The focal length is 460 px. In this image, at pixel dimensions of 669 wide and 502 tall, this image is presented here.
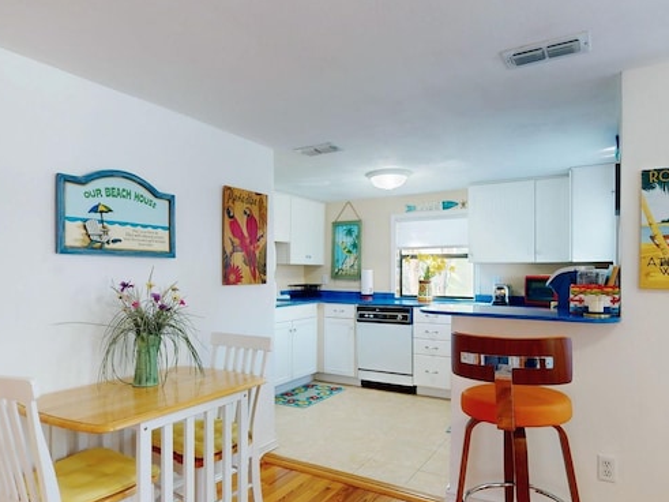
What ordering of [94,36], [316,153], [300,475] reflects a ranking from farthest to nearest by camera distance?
1. [316,153]
2. [300,475]
3. [94,36]

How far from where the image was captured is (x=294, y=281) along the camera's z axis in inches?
225

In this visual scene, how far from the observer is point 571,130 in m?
2.97

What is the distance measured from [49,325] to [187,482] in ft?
3.02

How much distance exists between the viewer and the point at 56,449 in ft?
6.57

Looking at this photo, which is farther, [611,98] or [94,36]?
[611,98]

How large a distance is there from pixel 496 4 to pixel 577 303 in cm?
138

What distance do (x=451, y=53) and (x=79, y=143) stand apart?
5.66ft

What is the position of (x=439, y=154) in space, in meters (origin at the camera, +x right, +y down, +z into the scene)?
(0.79, -0.72, 3.53)

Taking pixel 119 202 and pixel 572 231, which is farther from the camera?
pixel 572 231

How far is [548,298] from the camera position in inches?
175

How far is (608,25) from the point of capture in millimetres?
1768

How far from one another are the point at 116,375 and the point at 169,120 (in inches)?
55.6

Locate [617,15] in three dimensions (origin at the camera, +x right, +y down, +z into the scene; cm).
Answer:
(101, -83, 171)

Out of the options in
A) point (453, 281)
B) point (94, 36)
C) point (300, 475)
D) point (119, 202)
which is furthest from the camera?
point (453, 281)

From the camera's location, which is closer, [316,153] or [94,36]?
[94,36]

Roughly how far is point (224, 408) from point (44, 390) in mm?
783

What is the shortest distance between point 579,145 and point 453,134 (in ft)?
3.28

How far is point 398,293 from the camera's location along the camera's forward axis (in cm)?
544

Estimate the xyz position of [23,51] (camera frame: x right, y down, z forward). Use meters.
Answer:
(-1.29, -0.82, 1.95)

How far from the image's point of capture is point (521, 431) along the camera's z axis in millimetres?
1758

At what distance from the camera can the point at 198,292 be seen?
9.12 feet

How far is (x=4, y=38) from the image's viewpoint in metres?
1.86
